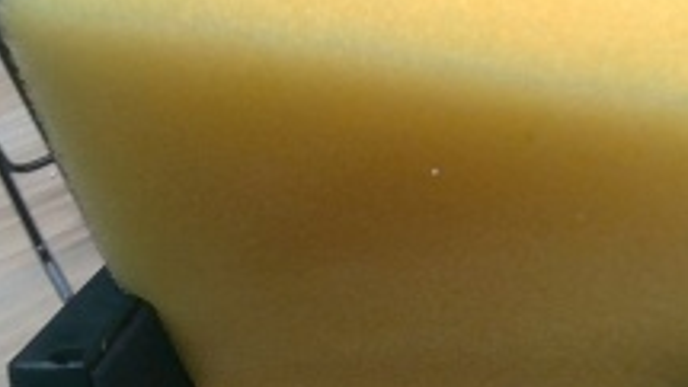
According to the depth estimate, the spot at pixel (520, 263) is 55mm from the camera.
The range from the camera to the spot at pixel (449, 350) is 68mm.
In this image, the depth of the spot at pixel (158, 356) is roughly 74mm.
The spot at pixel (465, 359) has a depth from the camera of 69mm.
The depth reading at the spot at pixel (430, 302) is 61mm.
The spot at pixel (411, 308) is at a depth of 62mm.
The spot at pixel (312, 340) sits 70mm from the camera.
